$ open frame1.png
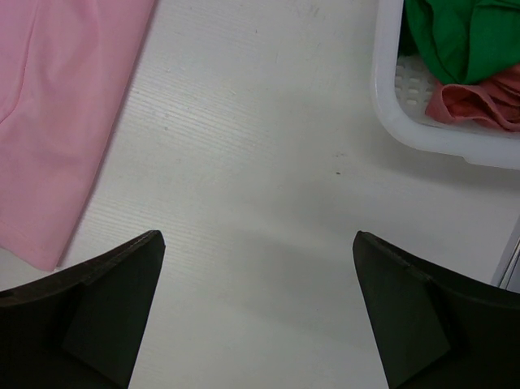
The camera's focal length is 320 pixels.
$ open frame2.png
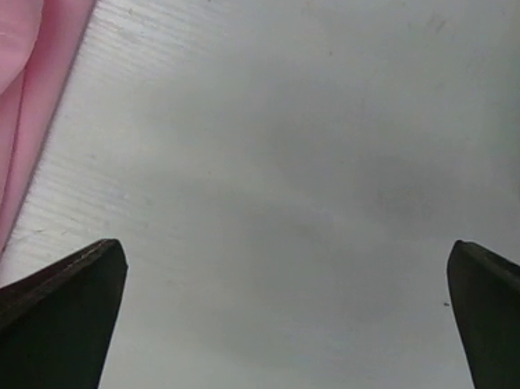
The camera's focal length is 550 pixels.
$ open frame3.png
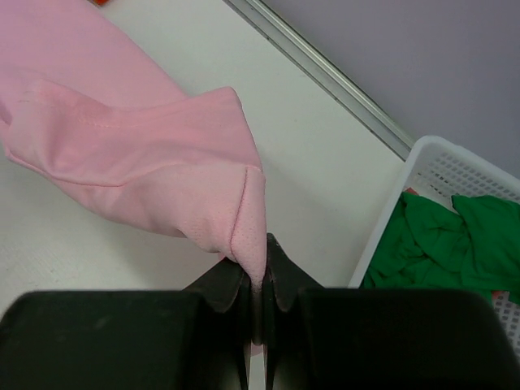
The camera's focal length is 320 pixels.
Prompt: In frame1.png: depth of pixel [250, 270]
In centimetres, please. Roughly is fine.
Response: 29cm

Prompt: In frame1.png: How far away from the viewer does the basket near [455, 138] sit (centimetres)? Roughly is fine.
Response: 18cm

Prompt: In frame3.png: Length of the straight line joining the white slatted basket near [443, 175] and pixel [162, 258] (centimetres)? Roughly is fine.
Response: 48cm

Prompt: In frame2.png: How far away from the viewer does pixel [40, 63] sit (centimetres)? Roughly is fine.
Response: 22cm

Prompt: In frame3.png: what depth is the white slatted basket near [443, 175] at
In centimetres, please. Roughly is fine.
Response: 54cm

